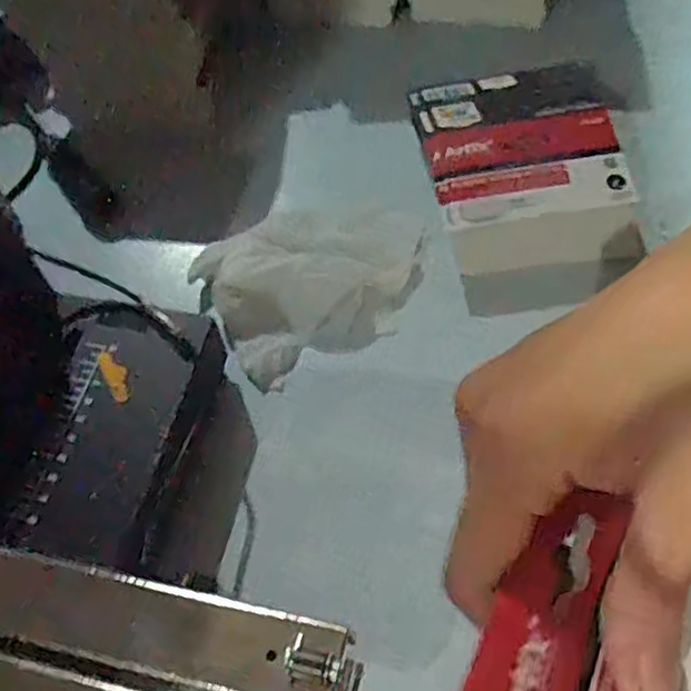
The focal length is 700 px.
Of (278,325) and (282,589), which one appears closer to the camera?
(282,589)

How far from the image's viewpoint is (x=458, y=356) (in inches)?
15.25

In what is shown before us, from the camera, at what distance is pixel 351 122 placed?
497 mm

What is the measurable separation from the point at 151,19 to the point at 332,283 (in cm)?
21.4

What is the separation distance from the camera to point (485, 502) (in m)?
0.176

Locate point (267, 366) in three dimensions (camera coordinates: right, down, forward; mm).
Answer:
(-43, 12, 385)

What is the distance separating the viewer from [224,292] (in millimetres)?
396

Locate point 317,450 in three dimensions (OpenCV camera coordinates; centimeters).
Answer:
(-1.4, 5.4, 36.2)

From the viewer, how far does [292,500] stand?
34.5cm

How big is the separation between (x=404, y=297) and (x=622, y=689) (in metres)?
0.257

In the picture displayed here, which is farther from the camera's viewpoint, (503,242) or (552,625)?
(503,242)

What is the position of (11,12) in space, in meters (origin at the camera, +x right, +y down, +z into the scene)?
(-0.214, -0.214, 0.449)

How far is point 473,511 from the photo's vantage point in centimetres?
17.7

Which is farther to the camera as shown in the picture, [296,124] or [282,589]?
[296,124]

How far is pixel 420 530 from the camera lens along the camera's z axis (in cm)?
33.6

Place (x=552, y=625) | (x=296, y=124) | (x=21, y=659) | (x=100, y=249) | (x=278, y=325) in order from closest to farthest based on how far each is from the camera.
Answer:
(x=552, y=625), (x=21, y=659), (x=278, y=325), (x=100, y=249), (x=296, y=124)

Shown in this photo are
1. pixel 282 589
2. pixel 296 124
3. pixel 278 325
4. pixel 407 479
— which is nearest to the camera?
pixel 282 589

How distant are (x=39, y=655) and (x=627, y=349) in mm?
189

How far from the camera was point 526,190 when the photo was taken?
397 millimetres

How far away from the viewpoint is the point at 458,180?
1.311ft

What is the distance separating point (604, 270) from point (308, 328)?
17.6cm

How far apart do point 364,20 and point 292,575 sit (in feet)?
1.404

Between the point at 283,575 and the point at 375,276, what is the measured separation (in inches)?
6.97
